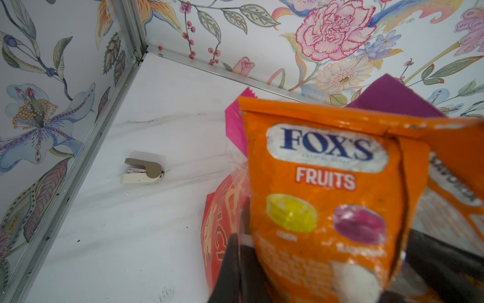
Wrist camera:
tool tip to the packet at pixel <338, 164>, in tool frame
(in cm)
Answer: 3.6 centimeters to the right, then 5.5 centimeters up, then 0.9 centimeters back
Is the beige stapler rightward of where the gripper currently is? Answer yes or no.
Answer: no
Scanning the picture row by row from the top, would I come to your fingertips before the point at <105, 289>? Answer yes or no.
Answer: yes
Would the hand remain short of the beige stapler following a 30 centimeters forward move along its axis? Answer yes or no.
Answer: no
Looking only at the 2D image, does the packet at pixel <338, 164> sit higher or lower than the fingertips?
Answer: higher
